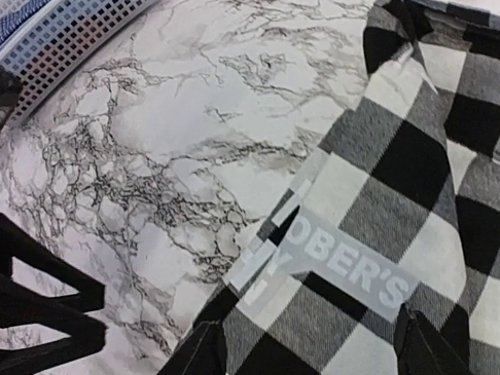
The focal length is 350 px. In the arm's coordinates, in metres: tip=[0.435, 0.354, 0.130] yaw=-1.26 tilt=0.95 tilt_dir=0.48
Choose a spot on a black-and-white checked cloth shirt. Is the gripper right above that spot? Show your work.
Black-and-white checked cloth shirt: pixel (478, 166)
Where the gripper would land: (339, 332)
Gap right in the picture ≈ 0.096 m
Gap up in the picture ≈ 0.095 m
Picture right, in the arm's axes = (cos(yaw), sin(yaw)) = (cos(-1.26), sin(-1.26)) = (0.306, -0.952)
Picture up, in the arm's axes = (-sin(yaw), cos(yaw)) = (0.952, 0.306)
Move = gap right × picture right + gap up × picture up = 0.096 × (0.306, -0.952) + 0.095 × (0.952, 0.306) = (0.120, -0.062) m
Goal = tip + move = (0.435, 0.354) + (0.120, -0.062) = (0.555, 0.292) m
Length of the move = √(0.120² + (-0.062)²) = 0.135 m
Lined up (within 0.02 m)? 0.135 ≥ 0.02, so no
